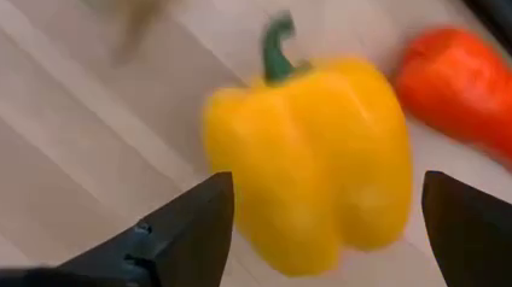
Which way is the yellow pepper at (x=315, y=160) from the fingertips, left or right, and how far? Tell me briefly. 0.2 centimetres left to line up with the yellow pepper at (x=315, y=160).
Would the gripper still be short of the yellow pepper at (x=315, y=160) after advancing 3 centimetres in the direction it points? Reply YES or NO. NO
